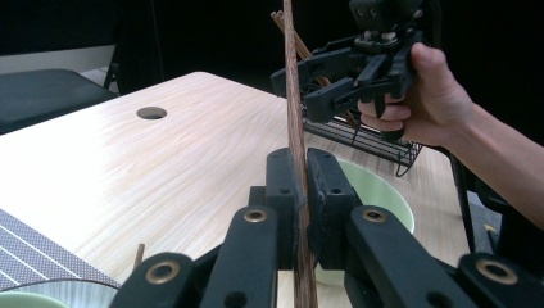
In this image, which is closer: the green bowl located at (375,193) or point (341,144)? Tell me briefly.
It's the green bowl located at (375,193).

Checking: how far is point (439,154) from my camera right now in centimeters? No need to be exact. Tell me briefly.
Somewhere near 56 cm.

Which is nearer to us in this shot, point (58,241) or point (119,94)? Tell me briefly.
point (58,241)

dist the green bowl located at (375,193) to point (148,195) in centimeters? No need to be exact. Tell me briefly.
Just about 26 cm.

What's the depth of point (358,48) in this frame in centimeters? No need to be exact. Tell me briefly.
27 cm, roughly.

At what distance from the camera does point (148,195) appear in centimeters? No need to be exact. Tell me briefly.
Depth: 32 cm.

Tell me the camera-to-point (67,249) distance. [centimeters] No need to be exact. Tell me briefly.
Maybe 25 cm.

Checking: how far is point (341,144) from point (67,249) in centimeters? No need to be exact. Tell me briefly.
Estimated: 42 cm.

